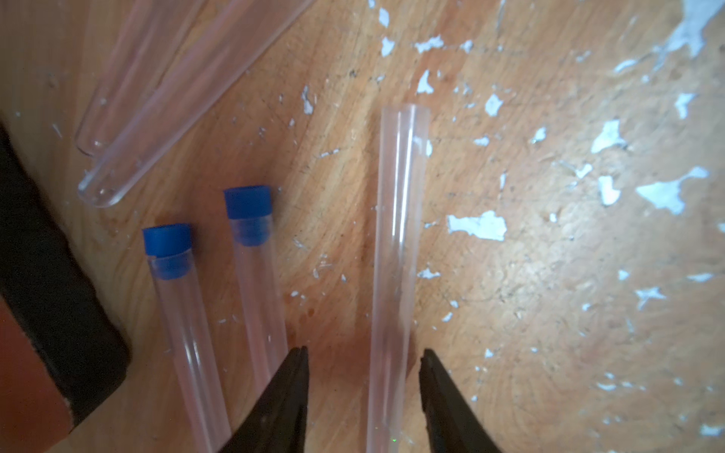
<question>Which is nearer to us in this shot, the spot at pixel column 406, row 55 or the spot at pixel column 397, row 404?</question>
<answer>spot at pixel column 406, row 55</answer>
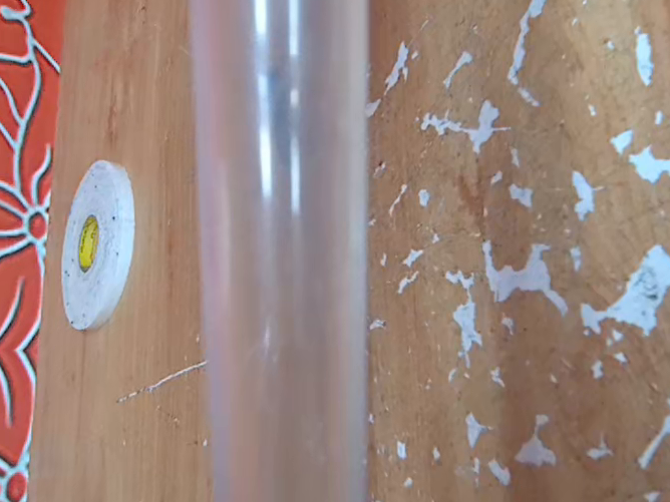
<question>Which is nearer to us in this shot, the spot at pixel column 409, row 146 or the spot at pixel column 110, row 170?</question>
<answer>spot at pixel column 409, row 146</answer>
